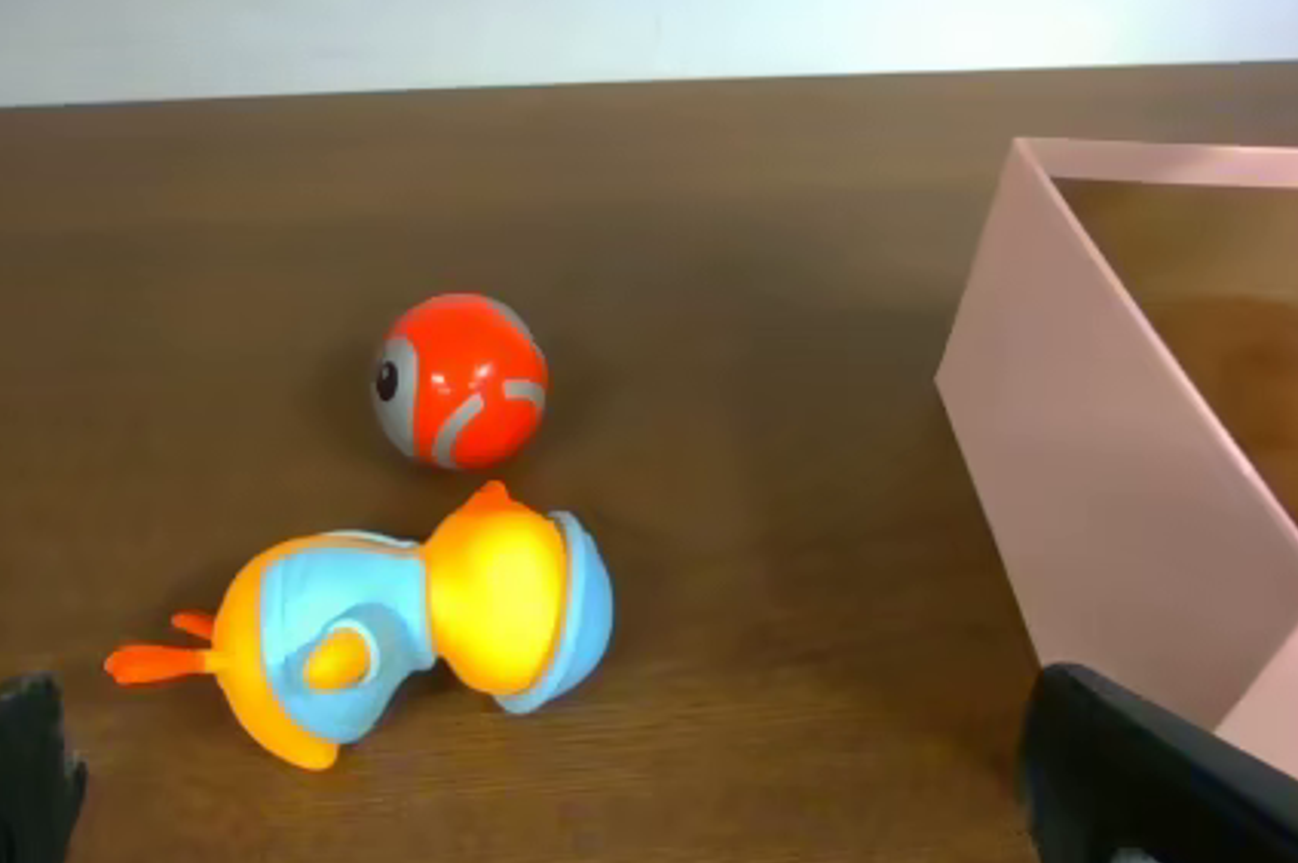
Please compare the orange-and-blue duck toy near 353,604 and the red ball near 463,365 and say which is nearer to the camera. orange-and-blue duck toy
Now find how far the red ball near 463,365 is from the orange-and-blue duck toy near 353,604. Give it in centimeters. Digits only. 9.5
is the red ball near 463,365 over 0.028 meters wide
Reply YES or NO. YES
